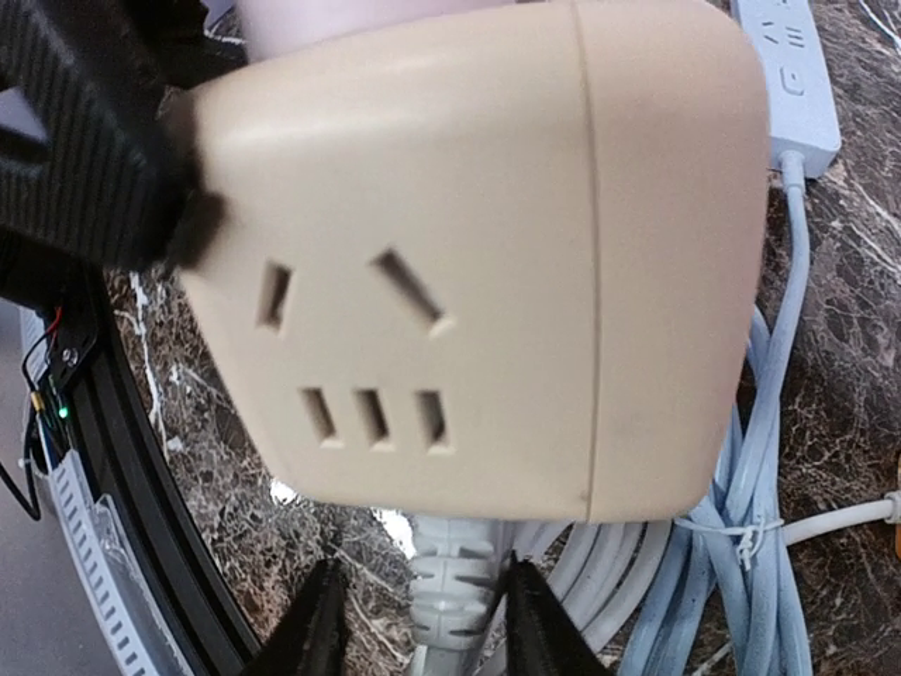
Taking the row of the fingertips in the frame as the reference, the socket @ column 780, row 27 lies above it.
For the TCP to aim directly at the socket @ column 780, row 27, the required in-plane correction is 171 mm to the right and 158 mm up.
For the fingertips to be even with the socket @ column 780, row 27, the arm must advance 154 mm.
